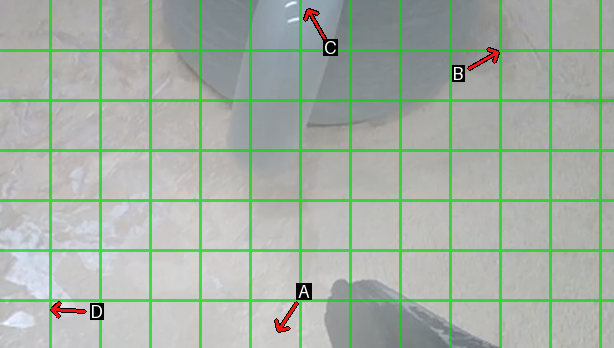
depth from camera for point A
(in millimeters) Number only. 193
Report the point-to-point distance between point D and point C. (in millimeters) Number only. 104
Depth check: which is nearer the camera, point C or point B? point C
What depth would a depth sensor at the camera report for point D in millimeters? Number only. 184
